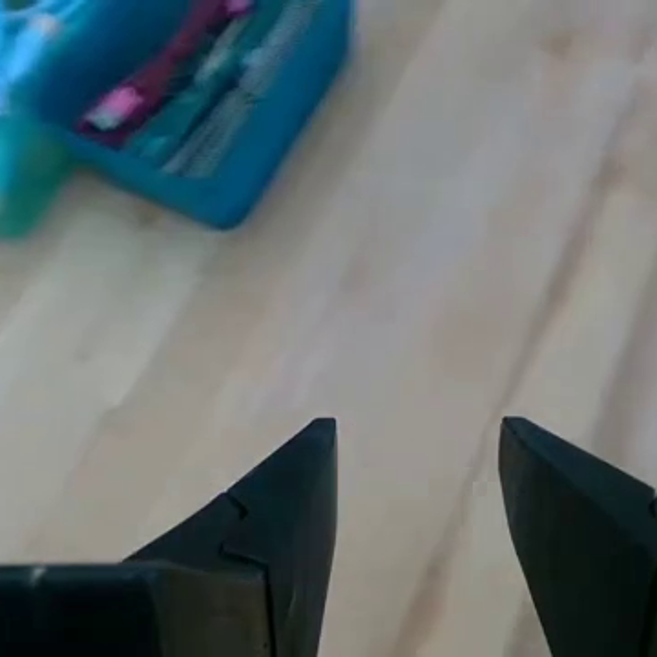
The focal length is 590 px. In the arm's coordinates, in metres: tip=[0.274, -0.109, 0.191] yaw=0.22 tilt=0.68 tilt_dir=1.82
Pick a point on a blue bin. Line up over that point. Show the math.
Blue bin: at (126, 30)
Going straight down, the gripper lands at: (393, 500)
Gap right in the picture: about -0.158 m
Gap up in the picture: about 0.277 m
Picture right, in the arm's axes = (cos(yaw), sin(yaw)) = (cos(0.22), sin(0.22)) = (0.976, 0.218)
Picture up, in the arm's axes = (-sin(yaw), cos(yaw)) = (-0.218, 0.976)
Move = gap right * picture right + gap up * picture up = -0.158 * (0.976, 0.218) + 0.277 * (-0.218, 0.976) = (-0.215, 0.236) m
New position = tip + move = (0.274, -0.109) + (-0.215, 0.236) = (0.059, 0.127) m
Distance to move = sqrt((-0.215)^2 + 0.236^2) = 0.319 m
Lined up already (within 0.02 m)? 0.319 >= 0.02, so no
